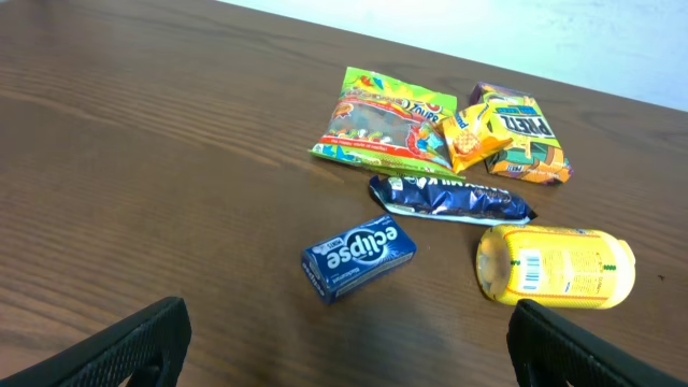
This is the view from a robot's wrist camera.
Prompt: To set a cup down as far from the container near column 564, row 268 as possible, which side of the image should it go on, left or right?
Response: Left.

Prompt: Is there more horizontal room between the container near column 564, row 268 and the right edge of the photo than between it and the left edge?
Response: No.

